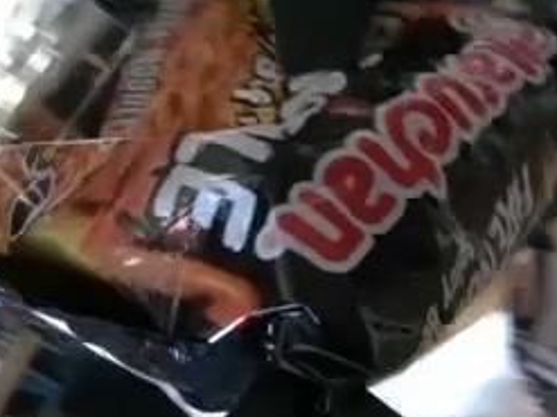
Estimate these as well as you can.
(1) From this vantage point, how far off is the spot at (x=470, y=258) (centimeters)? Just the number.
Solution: 12.1
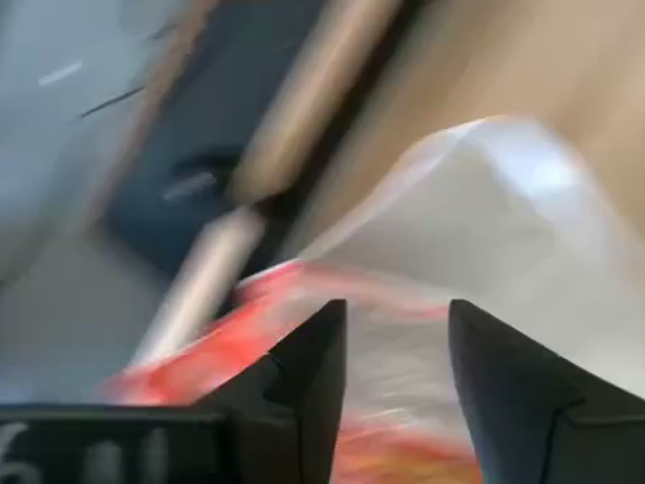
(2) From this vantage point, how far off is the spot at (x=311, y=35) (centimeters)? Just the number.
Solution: 23.6
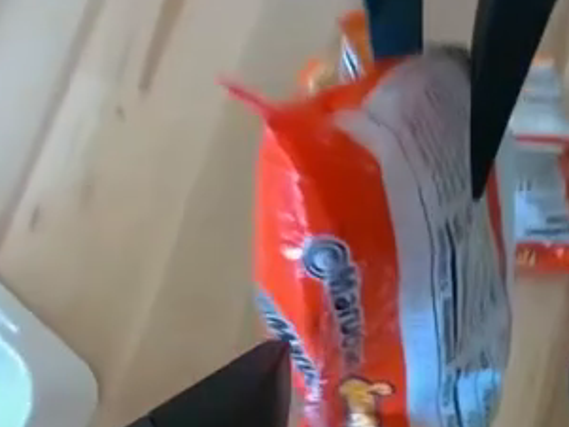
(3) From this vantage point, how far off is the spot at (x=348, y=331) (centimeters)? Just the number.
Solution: 10.4
